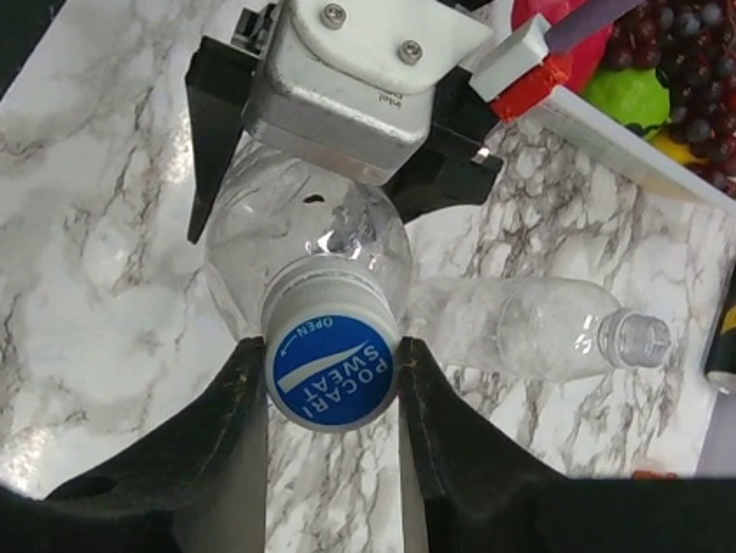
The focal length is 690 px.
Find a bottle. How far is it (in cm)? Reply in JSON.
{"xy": [530, 328], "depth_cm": 40.0}
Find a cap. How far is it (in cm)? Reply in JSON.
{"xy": [329, 322], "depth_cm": 13.6}
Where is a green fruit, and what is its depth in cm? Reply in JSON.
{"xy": [631, 97], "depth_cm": 54.3}
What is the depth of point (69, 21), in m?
0.410
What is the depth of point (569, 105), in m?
0.474
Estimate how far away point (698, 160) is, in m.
0.589
